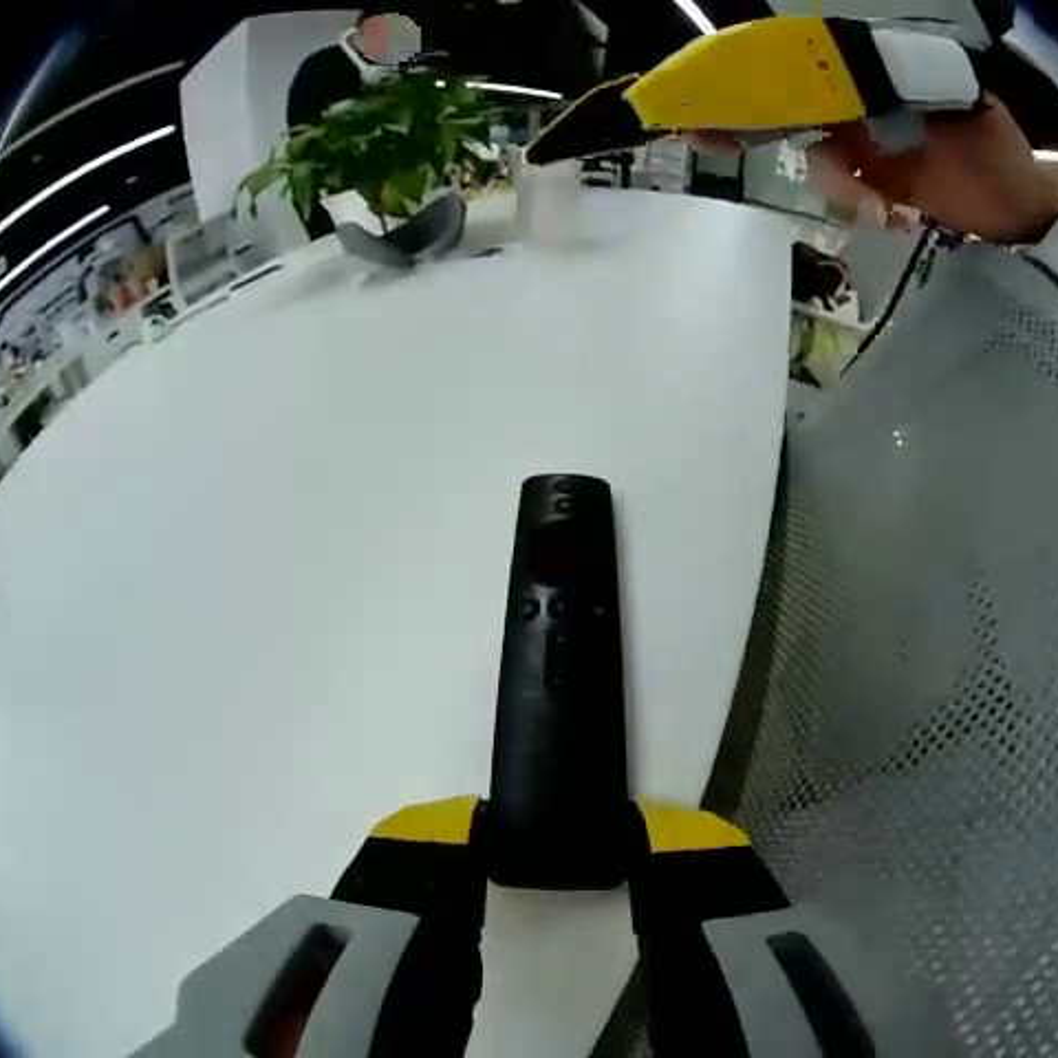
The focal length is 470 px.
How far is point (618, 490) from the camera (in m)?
0.20
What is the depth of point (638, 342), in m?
0.30
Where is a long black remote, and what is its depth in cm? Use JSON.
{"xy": [556, 816], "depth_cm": 10.2}
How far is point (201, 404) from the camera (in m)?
0.30
